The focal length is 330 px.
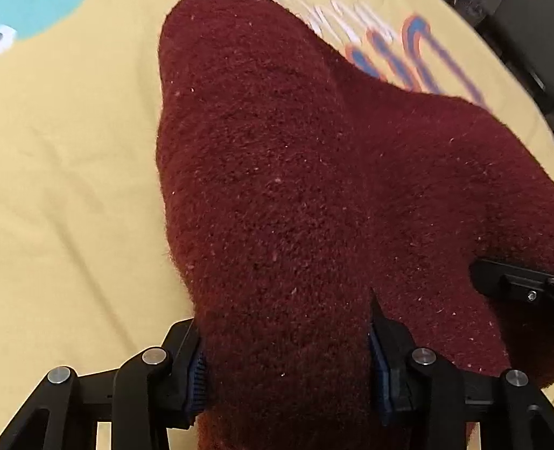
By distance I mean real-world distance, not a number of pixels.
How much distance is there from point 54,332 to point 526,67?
4.154ft

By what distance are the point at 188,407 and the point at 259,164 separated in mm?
65

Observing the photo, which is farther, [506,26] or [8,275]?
[506,26]

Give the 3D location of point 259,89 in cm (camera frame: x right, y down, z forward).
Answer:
(-0.6, -4.3, 10.0)

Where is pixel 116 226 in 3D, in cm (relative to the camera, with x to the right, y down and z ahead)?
(-11.4, 0.2, 21.6)

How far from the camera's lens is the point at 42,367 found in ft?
0.554

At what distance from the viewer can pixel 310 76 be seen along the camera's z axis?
10.9 centimetres

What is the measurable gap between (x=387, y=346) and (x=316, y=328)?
0.019 meters

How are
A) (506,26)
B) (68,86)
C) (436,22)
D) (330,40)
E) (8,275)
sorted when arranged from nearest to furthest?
(8,275) → (68,86) → (330,40) → (436,22) → (506,26)

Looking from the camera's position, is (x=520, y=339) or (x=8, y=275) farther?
(x=8, y=275)

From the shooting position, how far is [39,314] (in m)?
0.181

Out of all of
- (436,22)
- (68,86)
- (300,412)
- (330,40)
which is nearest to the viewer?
(300,412)

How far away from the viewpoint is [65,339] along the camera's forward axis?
0.592ft

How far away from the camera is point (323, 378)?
2.77 inches

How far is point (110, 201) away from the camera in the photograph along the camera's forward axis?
22.1 centimetres

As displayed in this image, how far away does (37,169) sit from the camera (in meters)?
0.214

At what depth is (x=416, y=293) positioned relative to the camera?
10.7 cm

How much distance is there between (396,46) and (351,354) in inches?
17.37

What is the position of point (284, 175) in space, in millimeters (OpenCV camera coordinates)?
(2, -13, 88)

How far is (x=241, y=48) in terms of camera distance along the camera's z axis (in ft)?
0.346

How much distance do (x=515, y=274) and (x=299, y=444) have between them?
0.355 ft

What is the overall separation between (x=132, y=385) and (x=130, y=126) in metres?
0.233

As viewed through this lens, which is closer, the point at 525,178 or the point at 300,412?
the point at 300,412
